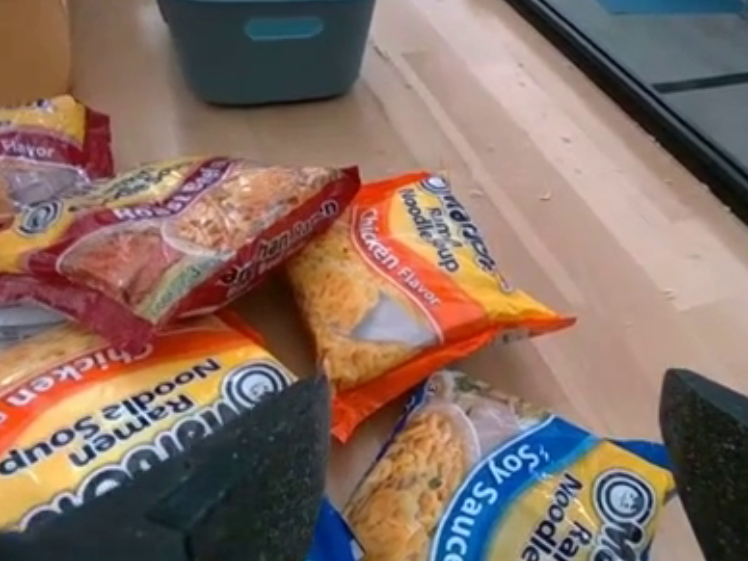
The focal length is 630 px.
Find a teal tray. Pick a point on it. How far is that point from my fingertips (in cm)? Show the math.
Where the fingertips would meet: pixel (495, 410), depth ≈ 10.9 cm
Teal tray: pixel (265, 26), depth ≈ 38.2 cm
Forward = object depth − fingertip depth = 38.2 − 10.9 = 27.3 cm
Right of the fingertips ≈ -11.5 cm
Down from the fingertips ≈ -18.9 cm
Total distance = √(forward² + right² + down²) = √(27.3² + (-11.5)² + (-18.9)²) = 35.1 cm
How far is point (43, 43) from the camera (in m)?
0.372
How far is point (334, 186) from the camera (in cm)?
27.7
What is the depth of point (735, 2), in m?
2.867
